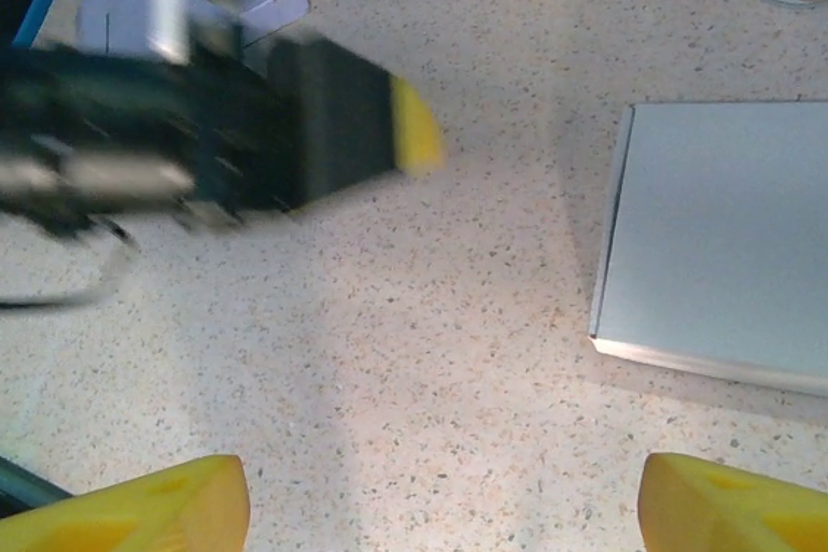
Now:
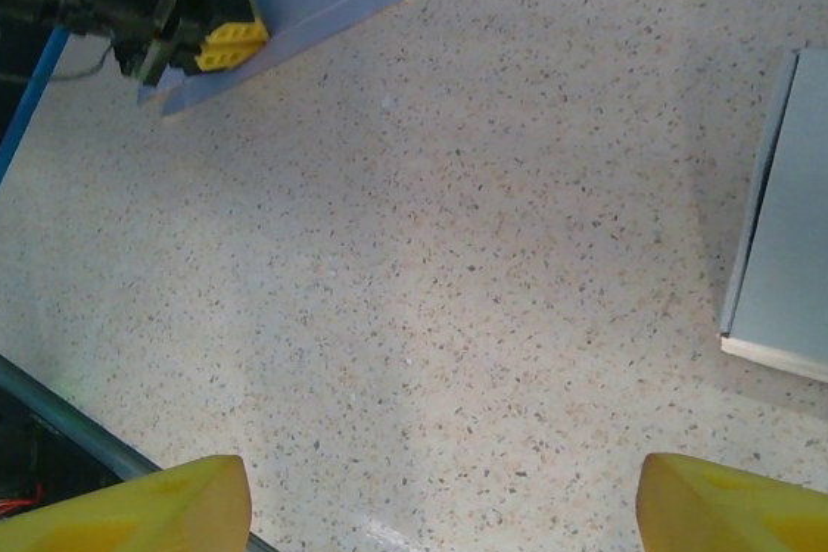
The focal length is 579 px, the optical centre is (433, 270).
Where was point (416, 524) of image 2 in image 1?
[353, 533]
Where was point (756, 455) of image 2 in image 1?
[630, 436]
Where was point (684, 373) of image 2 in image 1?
[570, 373]
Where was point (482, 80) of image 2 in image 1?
hidden
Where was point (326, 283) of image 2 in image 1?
[262, 323]
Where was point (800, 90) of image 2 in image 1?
[637, 136]
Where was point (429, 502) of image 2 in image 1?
[364, 511]
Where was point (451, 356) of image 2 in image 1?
[377, 379]
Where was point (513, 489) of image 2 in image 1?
[436, 490]
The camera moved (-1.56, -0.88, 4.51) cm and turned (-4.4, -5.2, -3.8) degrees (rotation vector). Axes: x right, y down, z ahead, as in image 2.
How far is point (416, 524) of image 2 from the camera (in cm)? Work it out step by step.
In image 1: (353, 533)
Lens distortion: small
With the camera's turn undone = (353, 533) rotated by (4.4, 5.2, 3.8) degrees = (393, 475)
Parallax in y = 475 - 524 = -49 px
Pixels from centre = 475 - 270 = 205 px
Depth = (focal length * move down - pixels from centre * move ahead) / parallax = (579 * (-0.88) - 205 * 4.51) / (-49) = (-509.52 - 924.55) / (-49) = -1434.07 / (-49) = 29.3 cm
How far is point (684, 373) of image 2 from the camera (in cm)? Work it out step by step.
In image 1: (570, 373)
Lens distortion: small
With the camera's turn undone = (570, 373) rotated by (4.4, 5.2, 3.8) degrees = (619, 340)
Parallax in x = 619 - 684 = -65 px
Pixels from centre = 619 - 433 = 186 px
Depth = (focal length * move right - pixels from centre * move ahead) / parallax = (579 * (-1.56) - 186 * 4.51) / (-65) = (-903.24 - 838.86) / (-65) = -1742.1 / (-65) = 26.8 cm
